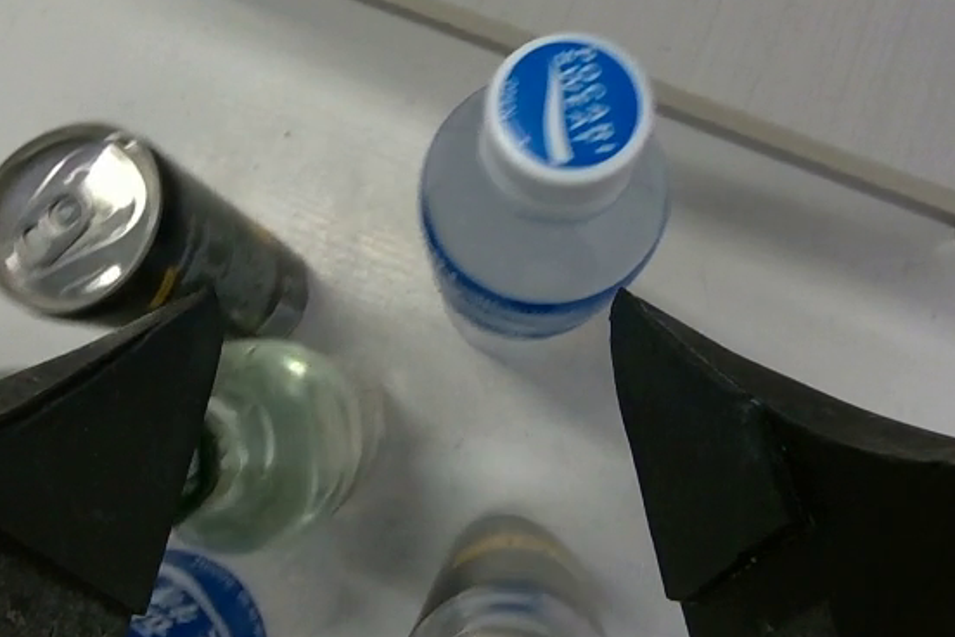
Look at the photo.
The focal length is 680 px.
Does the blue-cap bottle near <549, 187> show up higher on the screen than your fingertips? Yes
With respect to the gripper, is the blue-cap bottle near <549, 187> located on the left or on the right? Right
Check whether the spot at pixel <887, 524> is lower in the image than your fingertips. Yes
